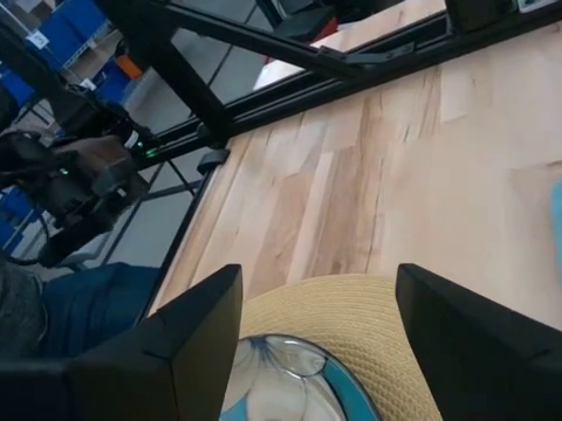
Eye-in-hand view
quick q: point <70, 199> under 0.1m from the cam? Reply YES or NO. NO
Compared with point <178, 83>, is point <306, 388> farther from the camera? Reply YES or NO. NO
Where along the depth axis is point <234, 190>, counting from the camera? 0.492m
Work out how far point <27, 343> is from the camera's viewpoint. 0.697m
Does point <191, 371> fall at a range of less than 0.05m from the camera? Reply YES or NO. NO
Depth of point <175, 183> from the viewer? 2.452m
Report the point-to-point distance between point <27, 343> and point <178, 83>. 0.562m
